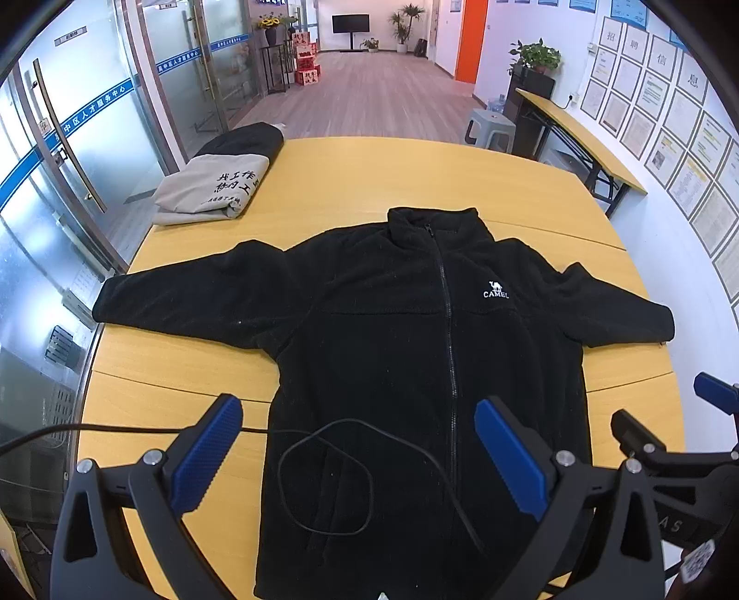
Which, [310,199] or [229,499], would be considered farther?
[310,199]

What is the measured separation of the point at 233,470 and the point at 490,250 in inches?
22.39

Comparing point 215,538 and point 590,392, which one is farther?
point 590,392

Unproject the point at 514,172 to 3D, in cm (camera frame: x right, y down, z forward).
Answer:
(46.2, -42.5, 68.1)

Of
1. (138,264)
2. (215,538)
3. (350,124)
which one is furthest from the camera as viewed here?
(350,124)

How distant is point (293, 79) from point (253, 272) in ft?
13.978

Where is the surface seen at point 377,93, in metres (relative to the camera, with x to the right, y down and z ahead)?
(0.227, -2.687, 2.674)

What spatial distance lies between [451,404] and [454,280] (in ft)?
0.688

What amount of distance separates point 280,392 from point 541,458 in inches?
14.01

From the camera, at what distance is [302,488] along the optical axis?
0.316 metres

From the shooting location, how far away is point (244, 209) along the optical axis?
0.586 metres

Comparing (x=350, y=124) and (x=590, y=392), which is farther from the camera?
(x=350, y=124)

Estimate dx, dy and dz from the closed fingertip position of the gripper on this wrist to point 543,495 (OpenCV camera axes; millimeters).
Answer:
(53, 16, -74)

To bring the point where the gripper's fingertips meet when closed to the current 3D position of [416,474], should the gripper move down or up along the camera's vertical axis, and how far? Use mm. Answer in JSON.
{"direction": "down", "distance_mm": 172}

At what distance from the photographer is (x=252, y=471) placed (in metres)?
0.332

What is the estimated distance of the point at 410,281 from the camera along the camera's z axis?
1.539ft

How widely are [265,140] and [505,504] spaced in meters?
0.939

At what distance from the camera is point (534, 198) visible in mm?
623

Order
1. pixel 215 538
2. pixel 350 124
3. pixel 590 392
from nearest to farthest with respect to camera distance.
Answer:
pixel 215 538
pixel 590 392
pixel 350 124

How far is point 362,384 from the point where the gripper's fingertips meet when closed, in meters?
0.264

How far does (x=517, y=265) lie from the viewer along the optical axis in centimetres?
48.0

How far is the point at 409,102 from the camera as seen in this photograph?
2.498 metres

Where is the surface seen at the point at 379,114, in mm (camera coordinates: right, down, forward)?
(206, -1958, 2279)

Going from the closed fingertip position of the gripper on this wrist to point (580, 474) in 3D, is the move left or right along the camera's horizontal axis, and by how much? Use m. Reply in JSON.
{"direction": "right", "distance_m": 0.066}

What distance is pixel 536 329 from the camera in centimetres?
42.5

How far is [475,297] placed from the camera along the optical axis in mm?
451

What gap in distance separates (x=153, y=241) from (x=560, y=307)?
35.81 inches
